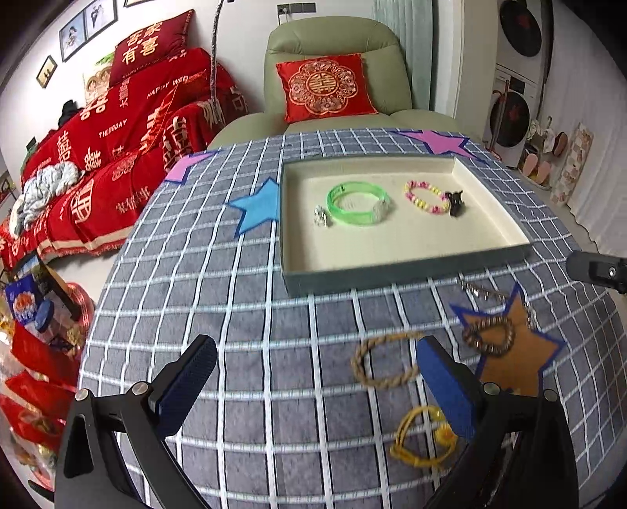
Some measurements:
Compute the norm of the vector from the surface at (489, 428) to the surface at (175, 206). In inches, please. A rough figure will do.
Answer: I'd say 17 in.
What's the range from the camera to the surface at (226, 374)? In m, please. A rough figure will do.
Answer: That's 0.18 m.
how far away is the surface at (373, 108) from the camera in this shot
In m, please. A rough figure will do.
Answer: 0.90 m from the camera.
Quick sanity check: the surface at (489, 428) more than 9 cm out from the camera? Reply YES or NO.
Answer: NO
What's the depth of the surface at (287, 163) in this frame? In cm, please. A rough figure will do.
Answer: 33 cm from the camera.
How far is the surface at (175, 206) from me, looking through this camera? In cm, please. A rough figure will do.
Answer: About 34 cm.
